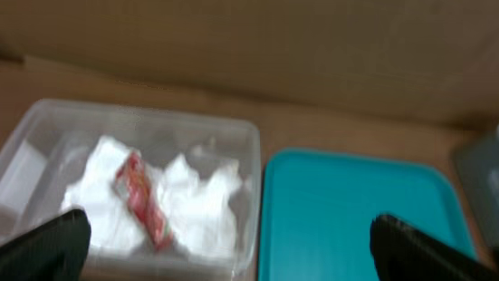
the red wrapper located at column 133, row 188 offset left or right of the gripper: Left: 0.139 m
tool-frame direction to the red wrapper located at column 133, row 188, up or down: Down
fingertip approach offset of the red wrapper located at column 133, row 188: 0.260 m
